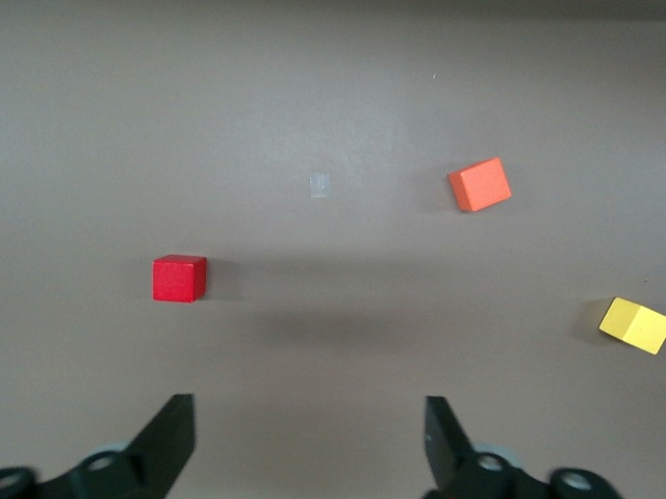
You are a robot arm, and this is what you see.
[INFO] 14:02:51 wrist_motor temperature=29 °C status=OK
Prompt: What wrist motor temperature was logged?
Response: 29 °C

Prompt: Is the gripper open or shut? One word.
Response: Open

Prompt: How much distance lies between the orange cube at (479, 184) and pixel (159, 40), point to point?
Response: 41.3 cm

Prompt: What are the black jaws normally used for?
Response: Gripping objects

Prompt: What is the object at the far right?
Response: A yellow block

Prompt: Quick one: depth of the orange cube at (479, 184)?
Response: 47.1 cm

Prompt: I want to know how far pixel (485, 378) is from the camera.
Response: 55.2 cm

